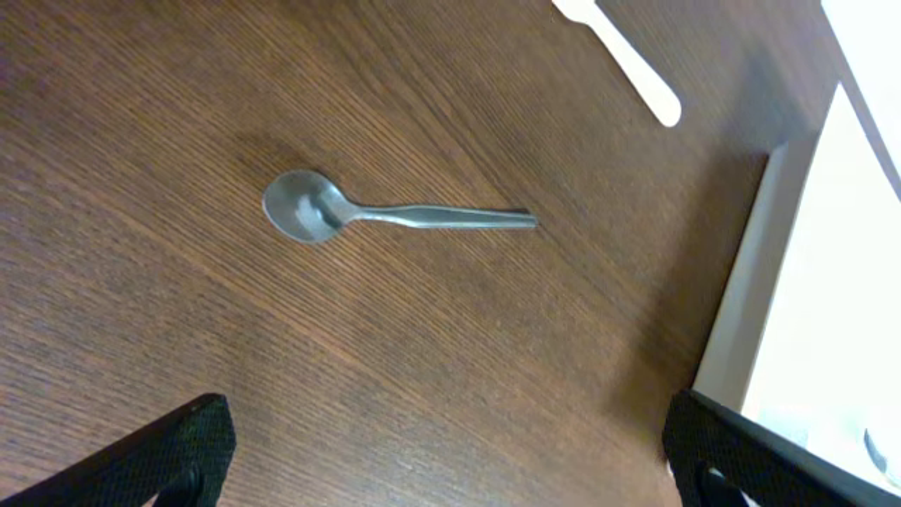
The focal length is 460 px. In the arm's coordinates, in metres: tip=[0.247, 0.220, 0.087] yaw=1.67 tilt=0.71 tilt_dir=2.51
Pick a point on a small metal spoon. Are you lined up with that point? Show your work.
Small metal spoon: at (307, 209)
Spot straight below the gripper: (321, 347)
Error right in the picture ≈ -0.008 m
Error up in the picture ≈ 0.055 m
Picture right, in the arm's axes = (cos(yaw), sin(yaw)) = (cos(1.67), sin(1.67)) = (-0.099, 0.995)
Picture up, in the arm's axes = (-sin(yaw), cos(yaw)) = (-0.995, -0.099)
Move = error right · picture right + error up · picture up = -0.008 · (-0.099, 0.995) + 0.055 · (-0.995, -0.099) = (-0.054, -0.013) m
New position = tip + move = (0.247, 0.220) + (-0.054, -0.013) = (0.193, 0.207) m
Length of the move = √((-0.054)² + (-0.013)²) = 0.056 m
Lined up (within 0.02 m)? 0.056 ≥ 0.02, so no
